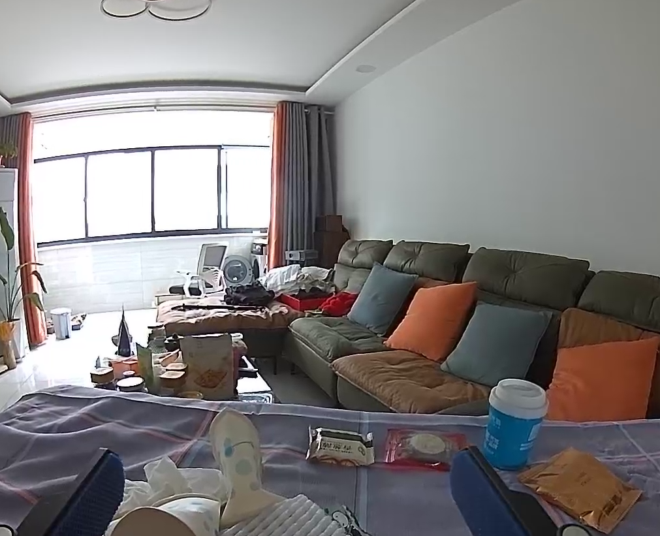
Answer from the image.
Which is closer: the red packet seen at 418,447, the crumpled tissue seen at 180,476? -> crumpled tissue
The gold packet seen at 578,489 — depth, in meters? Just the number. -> 0.260
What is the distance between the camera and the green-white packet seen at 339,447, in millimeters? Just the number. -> 350
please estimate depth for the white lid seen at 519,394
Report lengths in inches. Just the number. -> 12.9
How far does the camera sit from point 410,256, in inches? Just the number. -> 97.2
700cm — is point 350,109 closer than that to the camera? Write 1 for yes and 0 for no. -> 1
